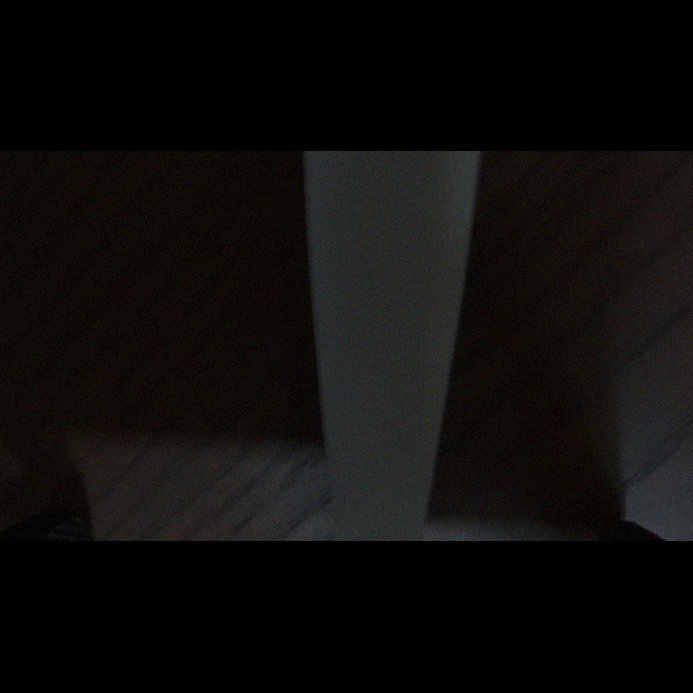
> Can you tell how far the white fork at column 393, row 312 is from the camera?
Roughly 8.0 cm
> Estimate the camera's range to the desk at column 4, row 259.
Roughly 8.2 cm
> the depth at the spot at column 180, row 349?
Roughly 8.6 cm
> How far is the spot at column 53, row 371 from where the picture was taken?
Roughly 8.8 cm
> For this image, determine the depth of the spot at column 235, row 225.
Roughly 8.0 cm
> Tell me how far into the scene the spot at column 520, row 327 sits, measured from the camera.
Roughly 8.4 cm
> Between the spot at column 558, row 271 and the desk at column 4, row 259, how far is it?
Roughly 8.3 cm
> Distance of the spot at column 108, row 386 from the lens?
Roughly 8.8 cm
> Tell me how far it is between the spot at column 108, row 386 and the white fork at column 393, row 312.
Roughly 4.8 cm
